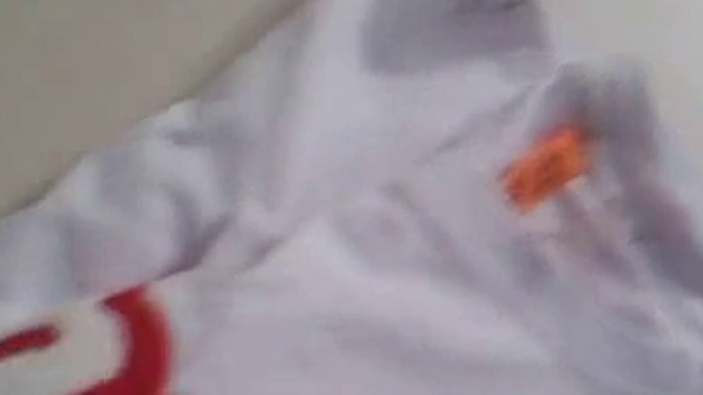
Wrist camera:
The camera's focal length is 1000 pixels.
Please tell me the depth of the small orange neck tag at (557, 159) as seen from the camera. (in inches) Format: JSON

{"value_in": 13.5}

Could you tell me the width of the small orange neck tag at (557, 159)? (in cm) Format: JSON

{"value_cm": 1.8}

